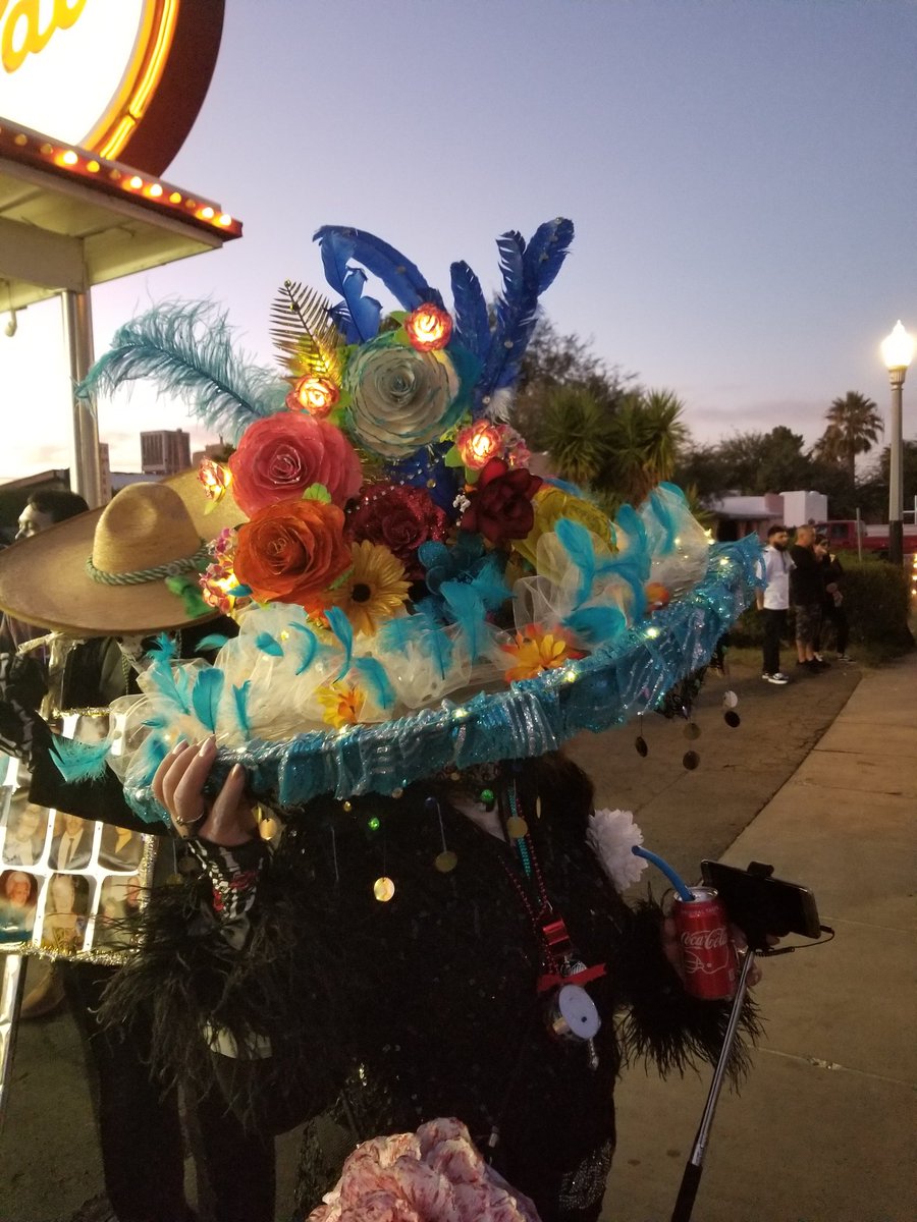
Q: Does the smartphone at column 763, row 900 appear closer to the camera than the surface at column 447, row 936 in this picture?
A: No
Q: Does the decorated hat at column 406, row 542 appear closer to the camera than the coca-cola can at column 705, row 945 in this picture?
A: Yes
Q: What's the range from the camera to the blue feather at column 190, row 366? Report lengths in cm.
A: The blue feather at column 190, row 366 sits about 121.0cm away.
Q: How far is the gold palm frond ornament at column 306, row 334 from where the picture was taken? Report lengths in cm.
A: It's about 118.3cm away.
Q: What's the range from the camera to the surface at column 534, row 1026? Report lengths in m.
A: I'd estimate 1.160m.
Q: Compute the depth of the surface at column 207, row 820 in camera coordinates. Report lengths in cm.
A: It's roughly 107.9cm from the lens.
